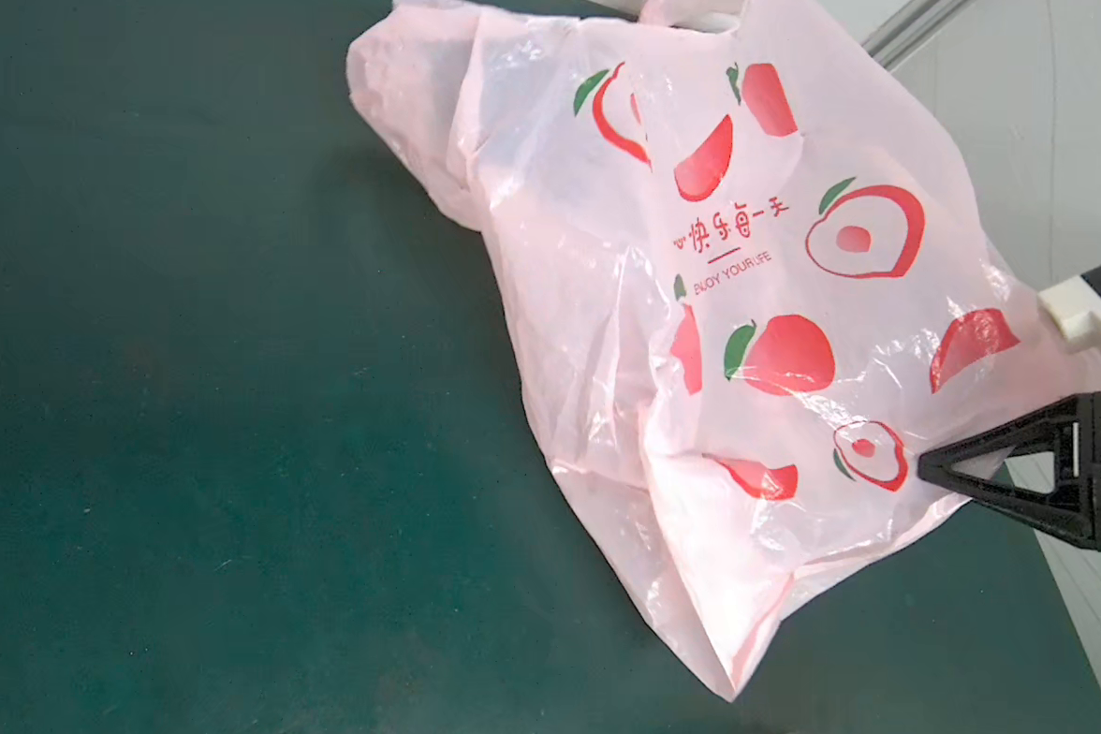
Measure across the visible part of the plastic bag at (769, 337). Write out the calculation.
Real size ≈ 33.8 cm
Opposite edges: (568, 18), (902, 546)
Size in the image = √((902 - 568)² + (546 - 18)²) = 625 px
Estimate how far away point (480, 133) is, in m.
0.303
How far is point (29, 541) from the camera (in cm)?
25.8
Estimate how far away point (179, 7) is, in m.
0.363
